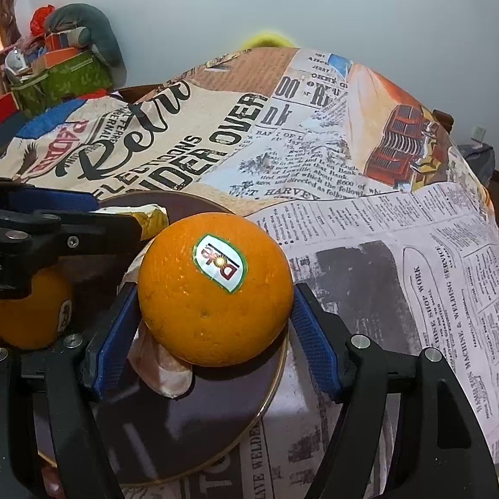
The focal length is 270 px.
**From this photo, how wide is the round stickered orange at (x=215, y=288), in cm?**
Approx. 6.1 centimetres.

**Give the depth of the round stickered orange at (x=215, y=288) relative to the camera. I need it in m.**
Approx. 0.088 metres.

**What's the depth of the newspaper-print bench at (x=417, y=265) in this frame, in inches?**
Approx. 5.7 inches.

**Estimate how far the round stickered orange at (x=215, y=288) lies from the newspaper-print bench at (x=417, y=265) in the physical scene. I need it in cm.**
Approx. 15.0 centimetres.

